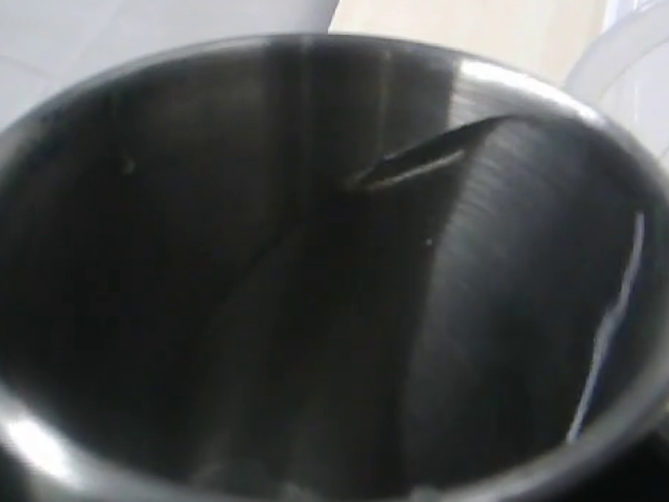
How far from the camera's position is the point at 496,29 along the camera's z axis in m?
0.461

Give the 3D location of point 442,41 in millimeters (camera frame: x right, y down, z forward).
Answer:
(76, -146, 496)

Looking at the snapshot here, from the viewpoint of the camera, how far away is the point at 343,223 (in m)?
0.144

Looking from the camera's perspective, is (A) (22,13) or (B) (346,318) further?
(A) (22,13)

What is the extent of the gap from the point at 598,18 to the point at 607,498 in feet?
1.202

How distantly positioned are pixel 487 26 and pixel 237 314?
37.8 cm

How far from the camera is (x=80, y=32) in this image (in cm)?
48.4

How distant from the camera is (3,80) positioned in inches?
17.64

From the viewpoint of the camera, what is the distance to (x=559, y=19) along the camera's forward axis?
42.5cm

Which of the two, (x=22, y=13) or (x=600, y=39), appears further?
(x=22, y=13)

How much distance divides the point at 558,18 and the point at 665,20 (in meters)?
0.291

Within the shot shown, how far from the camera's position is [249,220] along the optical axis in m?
0.142

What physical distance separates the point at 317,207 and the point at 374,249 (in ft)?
0.048

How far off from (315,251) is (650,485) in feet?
0.260

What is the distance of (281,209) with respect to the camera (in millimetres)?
143

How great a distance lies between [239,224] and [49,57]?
15.30 inches

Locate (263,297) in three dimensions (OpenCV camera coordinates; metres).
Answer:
(-0.015, 0.010, 0.149)

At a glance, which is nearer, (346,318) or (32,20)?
(346,318)

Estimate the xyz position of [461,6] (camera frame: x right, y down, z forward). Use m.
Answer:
(0.089, -0.172, 0.499)

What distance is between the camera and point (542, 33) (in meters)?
0.429

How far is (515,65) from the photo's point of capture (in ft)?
1.420
